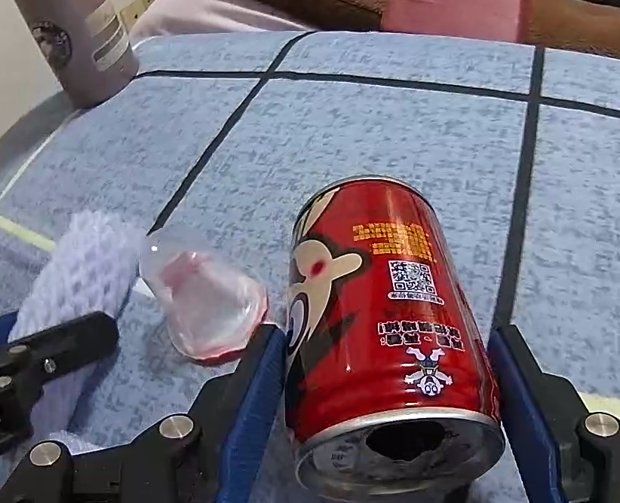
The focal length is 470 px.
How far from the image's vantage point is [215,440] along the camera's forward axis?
0.078 metres

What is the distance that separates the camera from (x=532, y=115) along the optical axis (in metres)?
0.202

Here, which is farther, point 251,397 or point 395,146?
point 395,146

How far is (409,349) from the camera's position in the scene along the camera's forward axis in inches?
3.63

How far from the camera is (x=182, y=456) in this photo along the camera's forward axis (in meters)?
0.074

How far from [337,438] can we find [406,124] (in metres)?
0.170

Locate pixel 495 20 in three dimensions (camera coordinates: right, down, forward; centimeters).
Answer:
(12.2, -15.8, 27.0)

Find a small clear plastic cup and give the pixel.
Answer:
[205,303]

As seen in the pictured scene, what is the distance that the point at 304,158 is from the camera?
22.1 cm

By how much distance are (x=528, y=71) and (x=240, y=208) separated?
0.559ft

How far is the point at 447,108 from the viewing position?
8.64 inches

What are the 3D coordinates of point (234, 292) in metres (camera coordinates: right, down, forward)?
(-0.029, 0.016, 0.176)

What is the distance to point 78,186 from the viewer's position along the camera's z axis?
0.844ft

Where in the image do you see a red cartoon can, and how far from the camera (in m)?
(386, 325), 0.097 m

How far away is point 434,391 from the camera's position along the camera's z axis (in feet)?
0.284

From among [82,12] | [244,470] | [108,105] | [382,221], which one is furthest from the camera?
[108,105]

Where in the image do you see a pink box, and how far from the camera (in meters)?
[454,5], 0.280 meters

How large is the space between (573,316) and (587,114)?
0.380 ft

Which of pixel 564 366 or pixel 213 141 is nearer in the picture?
pixel 564 366
